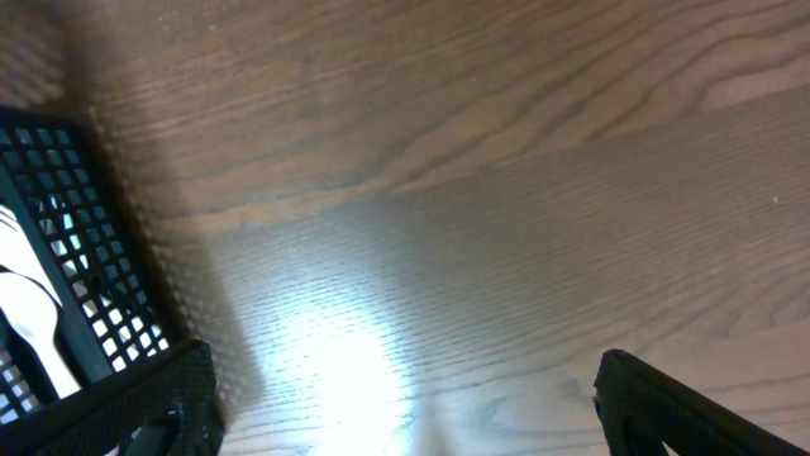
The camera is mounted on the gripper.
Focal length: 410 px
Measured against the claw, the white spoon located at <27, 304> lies left.
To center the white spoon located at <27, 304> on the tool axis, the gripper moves 265 mm left and 98 mm down.
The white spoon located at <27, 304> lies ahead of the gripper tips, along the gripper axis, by 164 mm.
